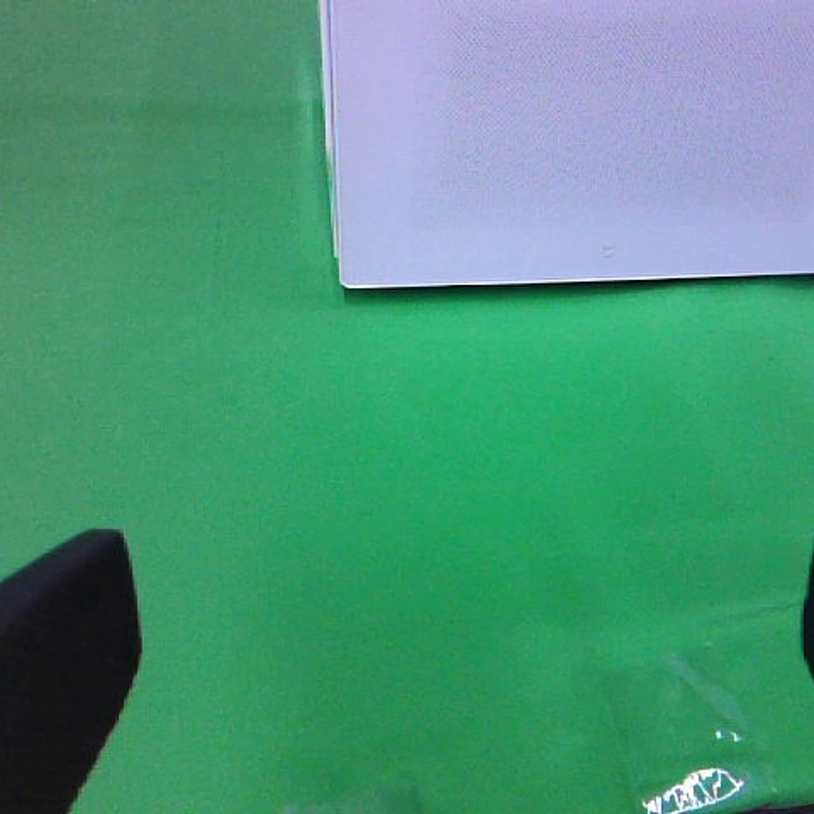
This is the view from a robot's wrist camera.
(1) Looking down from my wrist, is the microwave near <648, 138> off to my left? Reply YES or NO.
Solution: NO.
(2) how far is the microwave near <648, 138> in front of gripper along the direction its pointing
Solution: Still 39.7 centimetres.
